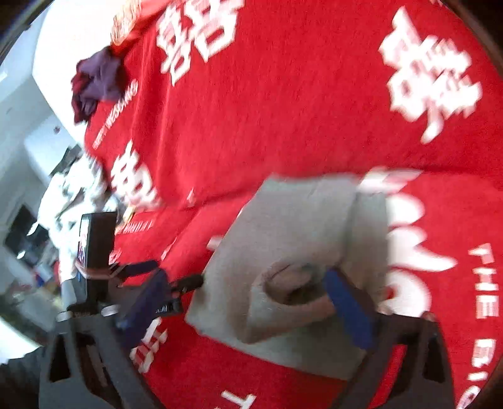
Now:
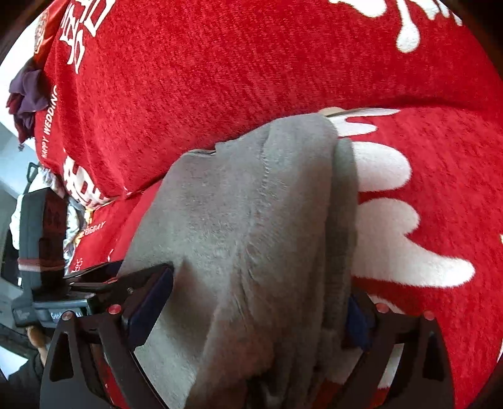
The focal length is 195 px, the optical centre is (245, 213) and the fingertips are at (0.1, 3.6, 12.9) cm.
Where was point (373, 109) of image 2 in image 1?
[404, 172]
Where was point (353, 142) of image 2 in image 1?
[388, 194]
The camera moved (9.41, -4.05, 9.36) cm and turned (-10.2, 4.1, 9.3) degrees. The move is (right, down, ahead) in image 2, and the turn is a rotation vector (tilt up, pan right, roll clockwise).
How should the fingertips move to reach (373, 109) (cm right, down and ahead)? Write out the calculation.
In image 1: (404, 172)
Lens distortion: too large to triangulate
Depth by eye: about 16.9 cm
Right of the camera: about 15.2 cm
Down from the camera: about -12.3 cm
From the fingertips = (right, down, depth) - fingertips = (15.2, -12.3, 16.9) - (0.1, 3.6, 12.9) = (15.1, -15.9, 4.0) cm
Between the fingers? no
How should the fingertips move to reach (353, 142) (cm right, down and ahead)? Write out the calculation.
In image 1: (388, 194)
Lens distortion: too large to triangulate
Depth by eye: about 16.4 cm
Right of the camera: about 10.8 cm
Down from the camera: about -7.1 cm
From the fingertips = (right, down, depth) - fingertips = (10.8, -7.1, 16.4) - (0.1, 3.6, 12.9) = (10.7, -10.7, 3.5) cm
Between the fingers? no
